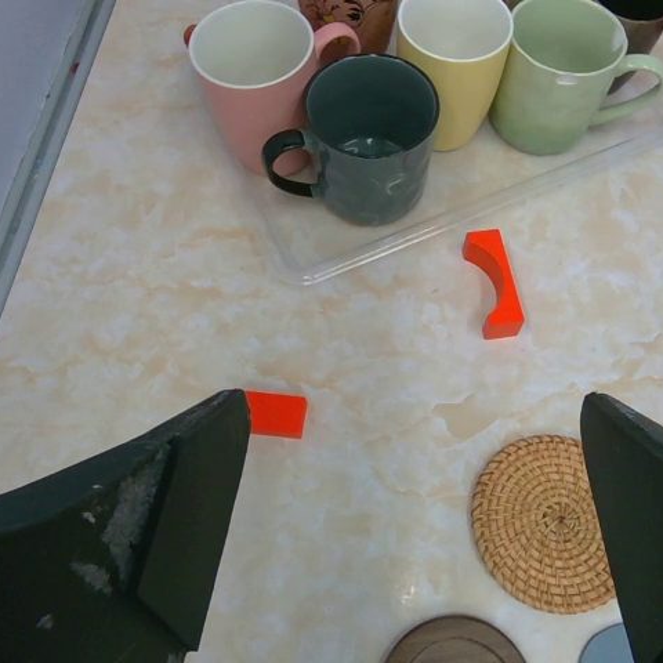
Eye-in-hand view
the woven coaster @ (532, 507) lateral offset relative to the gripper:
right: 7.6 cm
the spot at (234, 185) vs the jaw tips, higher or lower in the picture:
higher
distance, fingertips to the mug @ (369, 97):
34.3 cm
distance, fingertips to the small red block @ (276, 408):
25.0 cm
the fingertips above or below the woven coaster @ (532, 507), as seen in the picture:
above
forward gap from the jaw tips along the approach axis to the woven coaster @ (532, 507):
7.5 cm
